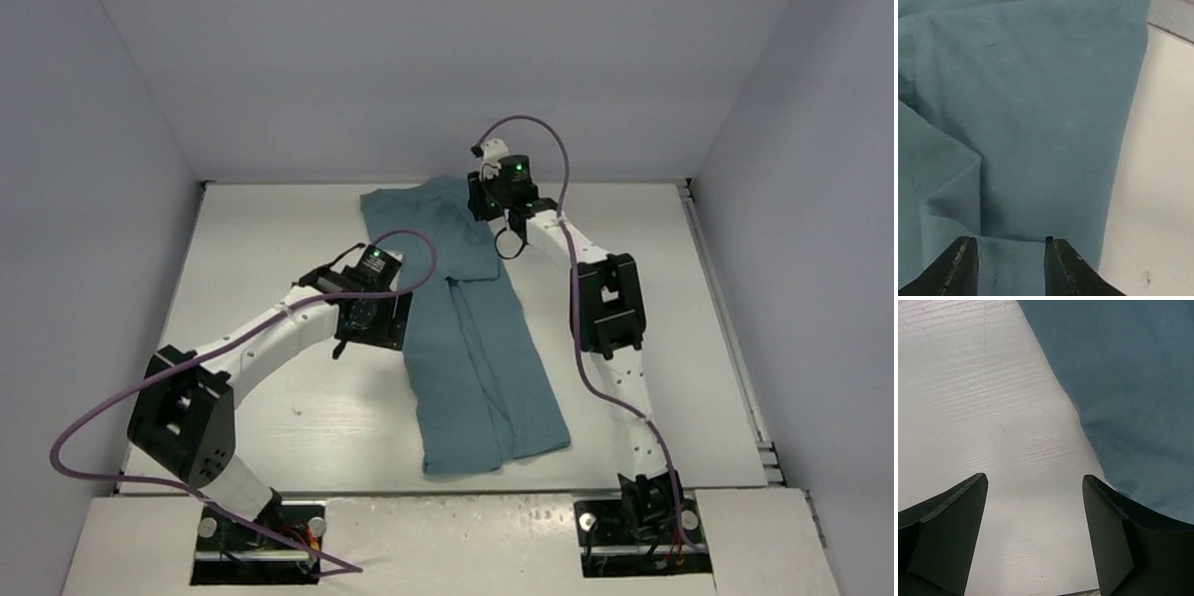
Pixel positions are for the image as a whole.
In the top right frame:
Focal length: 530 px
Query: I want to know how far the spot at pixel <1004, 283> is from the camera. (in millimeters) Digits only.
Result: 180
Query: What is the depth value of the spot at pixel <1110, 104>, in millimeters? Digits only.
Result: 198
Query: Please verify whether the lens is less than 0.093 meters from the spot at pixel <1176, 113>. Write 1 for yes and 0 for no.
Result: 0
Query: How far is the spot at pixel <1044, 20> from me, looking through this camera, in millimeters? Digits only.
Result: 206
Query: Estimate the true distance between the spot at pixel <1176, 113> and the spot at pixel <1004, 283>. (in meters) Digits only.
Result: 0.094
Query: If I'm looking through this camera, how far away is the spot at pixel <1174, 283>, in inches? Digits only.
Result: 7.6
